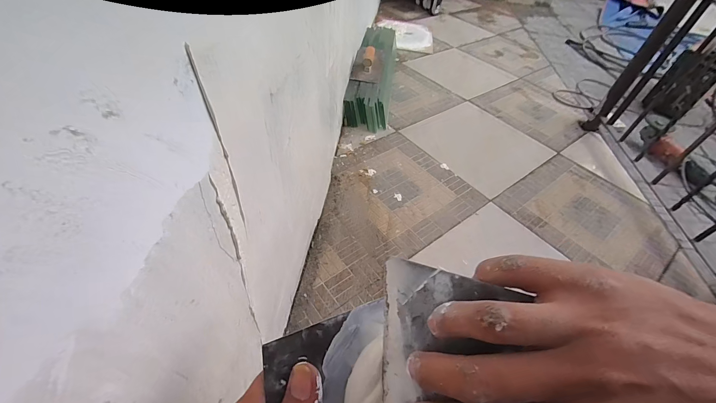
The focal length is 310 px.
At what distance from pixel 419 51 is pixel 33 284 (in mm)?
1686

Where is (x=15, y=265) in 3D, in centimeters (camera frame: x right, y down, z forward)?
(-12.3, 2.3, 11.1)

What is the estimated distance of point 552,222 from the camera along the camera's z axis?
0.843 metres

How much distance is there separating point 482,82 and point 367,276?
3.512 ft

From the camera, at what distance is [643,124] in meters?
1.094

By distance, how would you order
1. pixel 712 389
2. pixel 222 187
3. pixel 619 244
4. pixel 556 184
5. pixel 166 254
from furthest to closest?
pixel 556 184 → pixel 619 244 → pixel 222 187 → pixel 166 254 → pixel 712 389

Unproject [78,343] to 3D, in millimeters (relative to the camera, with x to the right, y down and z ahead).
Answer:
(-131, 66, 145)

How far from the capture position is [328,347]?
0.193 metres

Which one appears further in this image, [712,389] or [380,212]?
[380,212]

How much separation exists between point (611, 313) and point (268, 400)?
0.594ft

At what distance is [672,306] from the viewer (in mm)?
138

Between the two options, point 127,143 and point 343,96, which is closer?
point 127,143

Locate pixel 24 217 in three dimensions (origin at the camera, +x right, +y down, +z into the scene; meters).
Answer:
(-0.122, 0.006, 0.113)

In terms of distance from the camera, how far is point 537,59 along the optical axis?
1.579 meters

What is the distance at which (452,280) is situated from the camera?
17.6 centimetres

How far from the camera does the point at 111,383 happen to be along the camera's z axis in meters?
0.169

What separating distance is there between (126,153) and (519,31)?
7.271ft

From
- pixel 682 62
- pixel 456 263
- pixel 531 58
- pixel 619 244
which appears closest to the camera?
pixel 456 263

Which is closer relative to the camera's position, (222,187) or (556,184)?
(222,187)

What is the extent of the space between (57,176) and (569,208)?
3.438ft

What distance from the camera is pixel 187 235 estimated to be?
0.221m

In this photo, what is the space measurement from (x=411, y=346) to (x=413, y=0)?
2.375m

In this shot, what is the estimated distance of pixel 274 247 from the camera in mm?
444
